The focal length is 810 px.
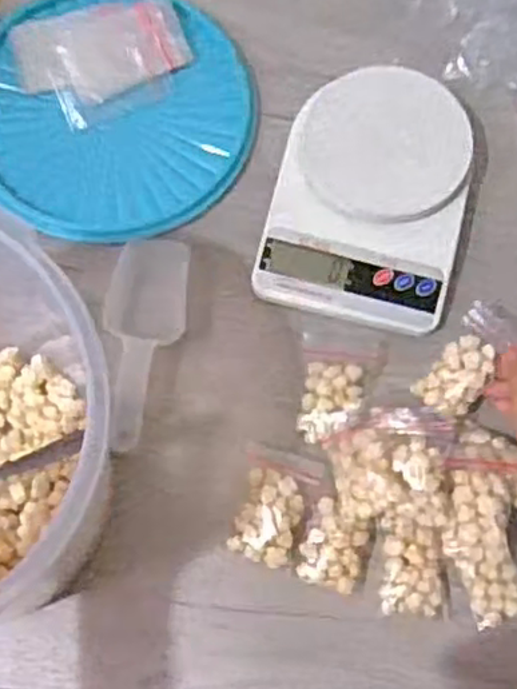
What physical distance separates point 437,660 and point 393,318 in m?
0.224

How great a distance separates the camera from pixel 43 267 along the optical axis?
0.368 metres

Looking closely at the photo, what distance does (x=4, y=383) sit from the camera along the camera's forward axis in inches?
20.27

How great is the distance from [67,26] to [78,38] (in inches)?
0.49

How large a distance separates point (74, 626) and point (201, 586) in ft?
0.272

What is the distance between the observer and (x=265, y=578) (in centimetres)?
50.7

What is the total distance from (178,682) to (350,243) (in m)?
0.310

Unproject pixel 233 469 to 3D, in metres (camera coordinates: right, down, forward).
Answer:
(-0.017, 0.083, 0.531)

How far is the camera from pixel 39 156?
1.938 ft

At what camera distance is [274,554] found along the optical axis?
48.9 cm

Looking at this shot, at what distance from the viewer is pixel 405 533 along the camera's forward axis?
0.499m

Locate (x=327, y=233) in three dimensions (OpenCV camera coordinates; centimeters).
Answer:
(4.7, -7.4, 56.3)

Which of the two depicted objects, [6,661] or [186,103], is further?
[186,103]

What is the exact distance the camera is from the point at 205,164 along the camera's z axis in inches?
23.33

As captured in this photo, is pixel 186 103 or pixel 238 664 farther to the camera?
pixel 186 103

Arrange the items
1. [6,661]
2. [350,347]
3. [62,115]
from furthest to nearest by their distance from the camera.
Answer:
[62,115] > [350,347] > [6,661]

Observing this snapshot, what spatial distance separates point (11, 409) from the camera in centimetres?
51.7

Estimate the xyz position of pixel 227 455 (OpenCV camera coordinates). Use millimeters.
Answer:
(-20, 75, 533)

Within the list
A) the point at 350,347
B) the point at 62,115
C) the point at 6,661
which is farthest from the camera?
the point at 62,115

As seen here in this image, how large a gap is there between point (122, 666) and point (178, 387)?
183 millimetres

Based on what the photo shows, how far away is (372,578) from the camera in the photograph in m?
0.501

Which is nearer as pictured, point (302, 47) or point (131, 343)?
point (131, 343)

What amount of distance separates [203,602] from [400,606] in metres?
0.122
